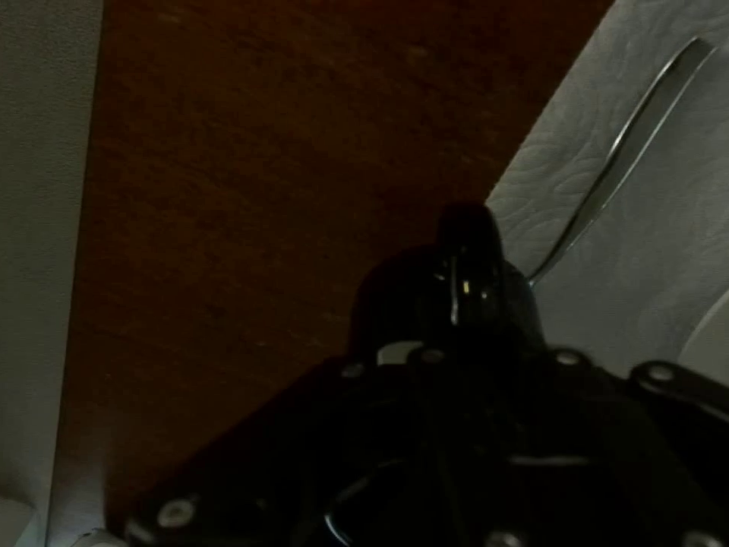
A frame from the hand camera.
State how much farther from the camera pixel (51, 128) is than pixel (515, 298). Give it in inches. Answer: ~37.4 in.
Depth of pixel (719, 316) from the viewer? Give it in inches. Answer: ~9.5 in.
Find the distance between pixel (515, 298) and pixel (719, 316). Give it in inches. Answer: ~5.4 in.
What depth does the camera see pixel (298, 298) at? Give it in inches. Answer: ~11.8 in.
